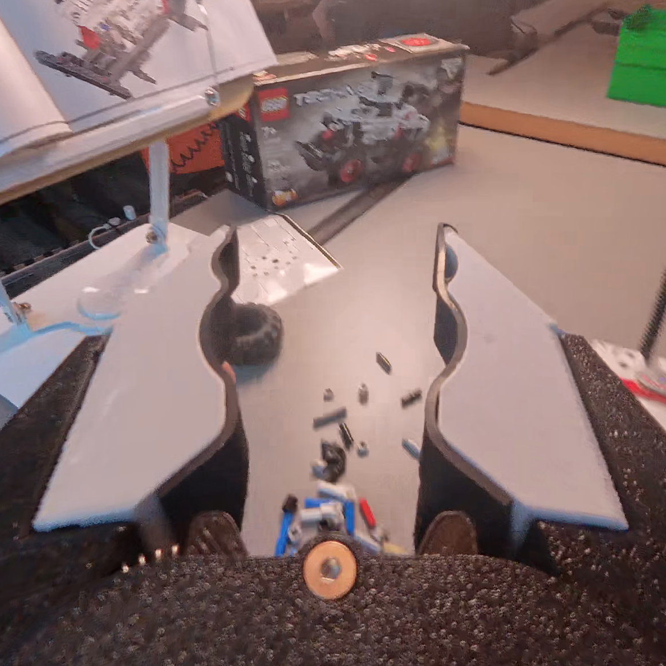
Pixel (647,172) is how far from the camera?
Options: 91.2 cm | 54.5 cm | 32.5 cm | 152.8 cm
54.5 cm
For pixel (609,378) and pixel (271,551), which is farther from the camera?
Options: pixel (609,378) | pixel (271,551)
pixel (271,551)
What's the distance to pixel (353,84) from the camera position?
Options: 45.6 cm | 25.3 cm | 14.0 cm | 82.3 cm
45.6 cm
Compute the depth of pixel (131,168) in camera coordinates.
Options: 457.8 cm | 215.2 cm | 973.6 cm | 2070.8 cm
215.2 cm
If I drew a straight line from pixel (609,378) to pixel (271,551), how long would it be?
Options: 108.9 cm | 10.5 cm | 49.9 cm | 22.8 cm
22.8 cm
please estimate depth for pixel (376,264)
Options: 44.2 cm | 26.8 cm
44.2 cm
